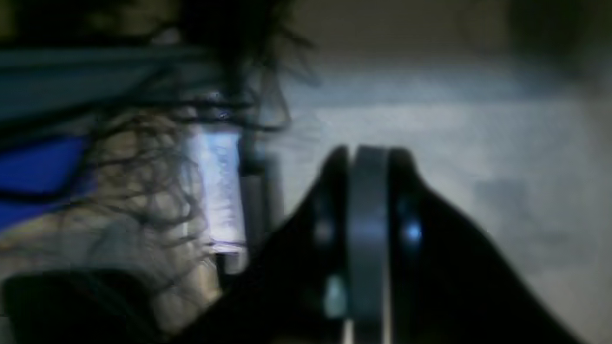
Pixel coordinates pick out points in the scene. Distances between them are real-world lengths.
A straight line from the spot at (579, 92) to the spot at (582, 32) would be 0.023 meters long.
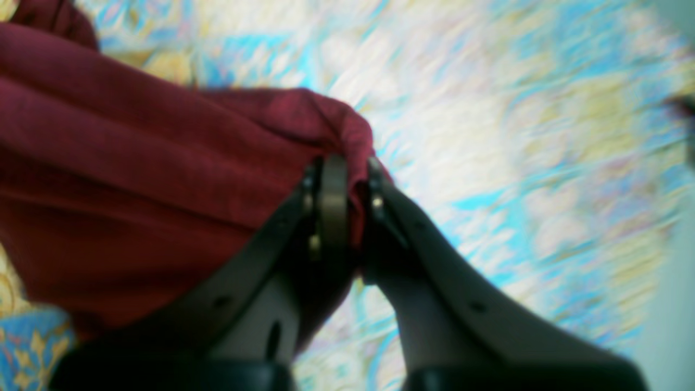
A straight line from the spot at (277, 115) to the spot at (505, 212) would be 0.226 meters long.
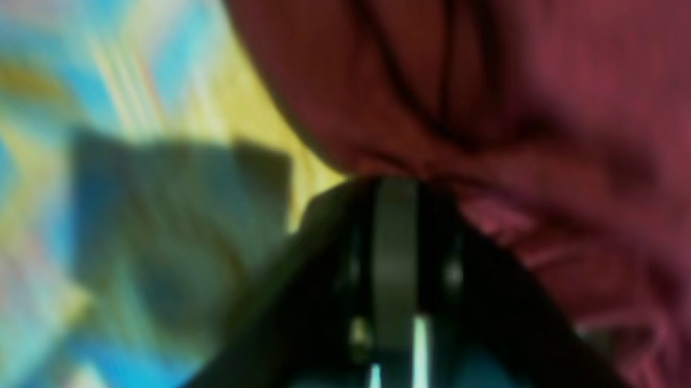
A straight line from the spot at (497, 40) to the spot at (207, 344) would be 0.089 meters long.
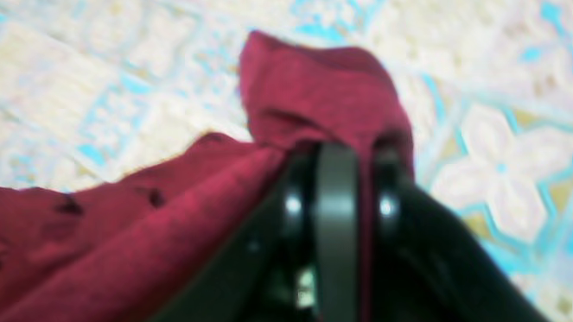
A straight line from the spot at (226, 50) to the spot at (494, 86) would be 0.237 meters long.
